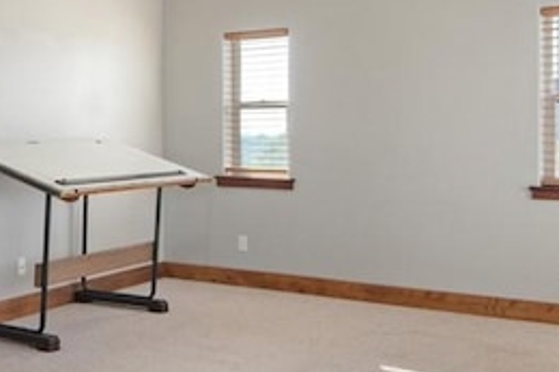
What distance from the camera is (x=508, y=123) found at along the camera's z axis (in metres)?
5.44

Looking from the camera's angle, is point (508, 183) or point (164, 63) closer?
point (508, 183)

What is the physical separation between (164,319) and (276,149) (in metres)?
1.76

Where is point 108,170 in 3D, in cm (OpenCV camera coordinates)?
(-110, -10, 503)

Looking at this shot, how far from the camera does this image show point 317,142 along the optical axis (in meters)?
6.11

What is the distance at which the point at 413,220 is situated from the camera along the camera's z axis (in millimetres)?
5772

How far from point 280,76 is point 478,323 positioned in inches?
93.6

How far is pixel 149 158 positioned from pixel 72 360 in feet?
5.93

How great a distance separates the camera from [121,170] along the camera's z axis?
5137mm

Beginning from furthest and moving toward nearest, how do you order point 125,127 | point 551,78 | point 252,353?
point 125,127, point 551,78, point 252,353

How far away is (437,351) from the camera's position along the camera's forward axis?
4649mm

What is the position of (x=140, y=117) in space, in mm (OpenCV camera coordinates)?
(-1152, -571, 6492)

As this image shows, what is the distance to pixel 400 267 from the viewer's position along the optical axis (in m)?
5.84

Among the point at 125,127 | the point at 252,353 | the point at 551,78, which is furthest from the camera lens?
the point at 125,127

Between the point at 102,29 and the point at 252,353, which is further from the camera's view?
the point at 102,29

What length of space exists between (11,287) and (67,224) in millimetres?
702

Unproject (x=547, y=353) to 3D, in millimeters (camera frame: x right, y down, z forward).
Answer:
(1491, 937, 4649)

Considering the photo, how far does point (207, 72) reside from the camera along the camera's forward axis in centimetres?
655

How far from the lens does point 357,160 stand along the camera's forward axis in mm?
5957

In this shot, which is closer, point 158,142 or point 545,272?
point 545,272

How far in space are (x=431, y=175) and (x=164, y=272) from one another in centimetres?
244

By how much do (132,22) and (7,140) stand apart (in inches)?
68.3

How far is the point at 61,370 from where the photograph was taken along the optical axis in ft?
13.5
